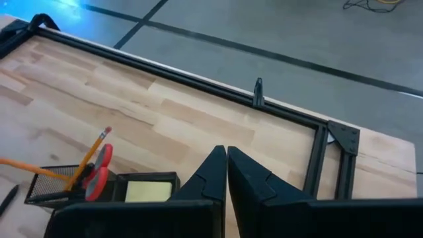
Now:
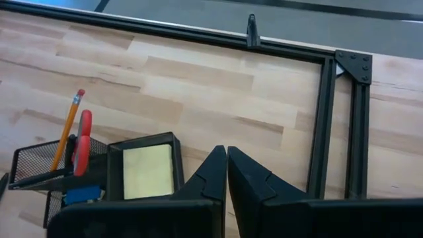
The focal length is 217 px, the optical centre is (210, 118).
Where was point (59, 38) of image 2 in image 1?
[91, 70]
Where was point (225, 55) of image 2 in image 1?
[232, 109]
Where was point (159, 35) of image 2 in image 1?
[178, 82]
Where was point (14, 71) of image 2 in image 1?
[46, 92]
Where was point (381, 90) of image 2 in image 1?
[366, 161]
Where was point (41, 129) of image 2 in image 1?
[58, 148]
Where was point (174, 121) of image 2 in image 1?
[178, 161]
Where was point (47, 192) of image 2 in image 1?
[52, 210]
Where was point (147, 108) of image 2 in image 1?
[156, 145]
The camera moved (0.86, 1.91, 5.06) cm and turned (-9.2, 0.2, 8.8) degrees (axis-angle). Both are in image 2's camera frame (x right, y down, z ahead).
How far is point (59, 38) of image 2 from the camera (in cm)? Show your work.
Same point in image 1: (91, 70)
Lens distortion: small
With the camera's turn undone = (91, 70) rotated by (9.2, -0.2, -8.8) degrees = (76, 52)
Parallax in x = 76 - 59 = 17 px
Pixels from centre = 76 - 210 = -134 px
Depth = (focal length * move right - pixels from centre * move ahead) / parallax = (217 * 0.86 - (-134) * 5.06) / 17 = (186.62 - (-678.04)) / 17 = 864.66 / 17 = 50.9 cm
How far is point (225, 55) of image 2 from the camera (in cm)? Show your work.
Same point in image 1: (232, 109)
Lens distortion: small
With the camera's turn undone = (232, 109) rotated by (9.2, -0.2, -8.8) degrees = (227, 70)
Parallax in y = 70 - 55 = 15 px
Pixels from centre = 70 - 118 = -48 px
Depth = (focal length * move down - pixels from centre * move ahead) / parallax = (217 * 1.91 - (-48) * 5.06) / 15 = (414.47 - (-242.88)) / 15 = 657.35 / 15 = 43.8 cm
